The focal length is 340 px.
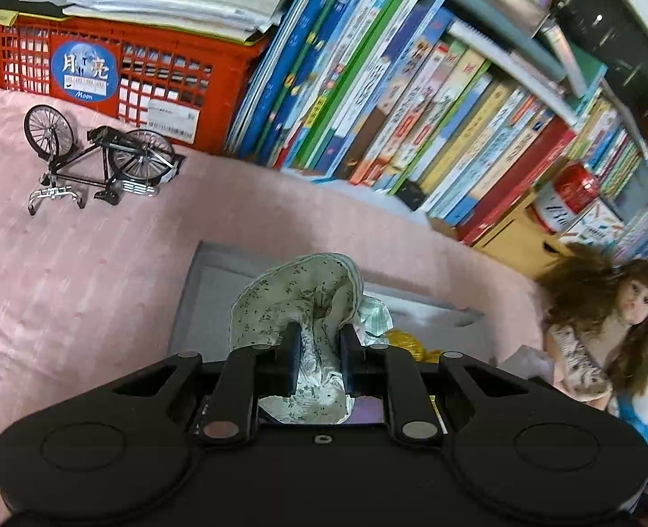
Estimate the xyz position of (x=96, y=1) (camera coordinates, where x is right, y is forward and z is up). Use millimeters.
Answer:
(-200, 176, 226)

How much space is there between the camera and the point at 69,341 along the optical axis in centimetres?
18.5

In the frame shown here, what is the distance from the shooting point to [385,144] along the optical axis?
38.6 cm

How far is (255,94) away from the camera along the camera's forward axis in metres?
0.308

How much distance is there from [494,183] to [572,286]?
0.210 m

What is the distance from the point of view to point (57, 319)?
188 mm

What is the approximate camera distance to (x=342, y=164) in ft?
1.331

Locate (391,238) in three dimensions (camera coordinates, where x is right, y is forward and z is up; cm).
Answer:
(7.9, 39.4, 3.0)

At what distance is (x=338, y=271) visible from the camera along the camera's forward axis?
0.153 metres

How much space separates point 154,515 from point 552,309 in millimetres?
569

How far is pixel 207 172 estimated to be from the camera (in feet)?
1.048

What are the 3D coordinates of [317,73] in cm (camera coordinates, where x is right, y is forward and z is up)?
(-0.7, 29.1, 18.3)

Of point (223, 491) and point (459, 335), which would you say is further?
point (459, 335)

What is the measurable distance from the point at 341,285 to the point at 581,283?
1.499 feet

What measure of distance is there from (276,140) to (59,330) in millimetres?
285

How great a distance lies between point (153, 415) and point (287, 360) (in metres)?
0.048

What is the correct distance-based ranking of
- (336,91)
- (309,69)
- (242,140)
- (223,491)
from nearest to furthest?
(223,491), (309,69), (336,91), (242,140)

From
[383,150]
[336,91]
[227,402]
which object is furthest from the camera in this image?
[383,150]

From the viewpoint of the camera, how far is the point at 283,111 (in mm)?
323

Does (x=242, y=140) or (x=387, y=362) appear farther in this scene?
(x=242, y=140)

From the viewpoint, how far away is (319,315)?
0.487 feet

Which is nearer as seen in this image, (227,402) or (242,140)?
(227,402)

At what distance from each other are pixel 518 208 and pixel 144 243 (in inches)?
17.32
